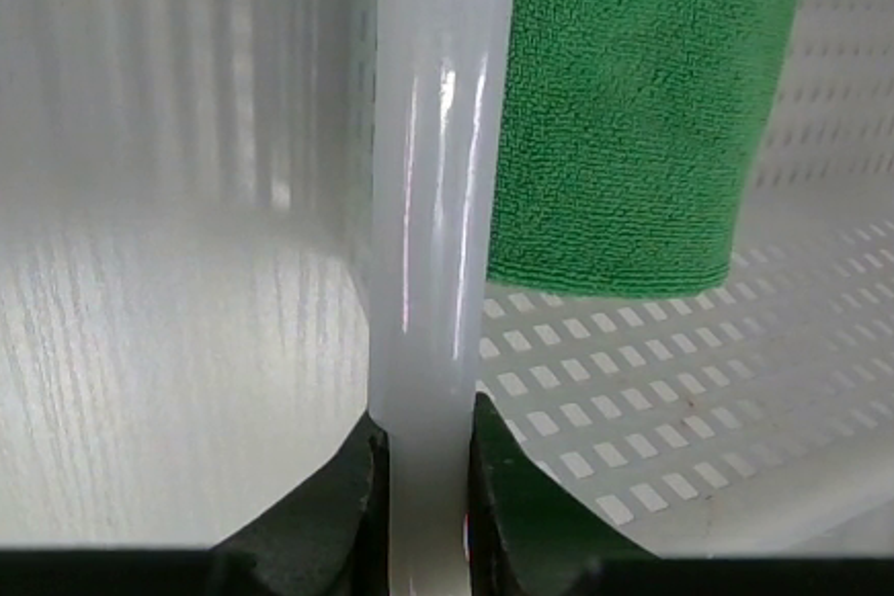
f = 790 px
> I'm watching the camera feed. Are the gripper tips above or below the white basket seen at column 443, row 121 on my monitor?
The gripper tips appear below the white basket seen at column 443, row 121 in the image.
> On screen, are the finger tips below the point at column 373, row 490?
No.
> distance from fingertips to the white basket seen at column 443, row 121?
Close to 6.8 cm.
